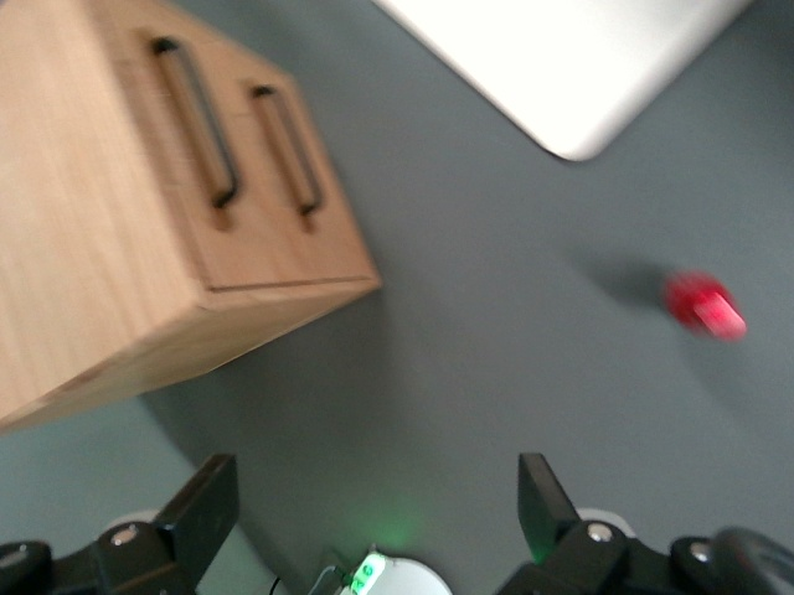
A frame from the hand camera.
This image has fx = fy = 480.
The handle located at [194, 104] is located 15.5 inches from the end effector's fingertips.
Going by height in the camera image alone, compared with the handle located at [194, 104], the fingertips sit lower.
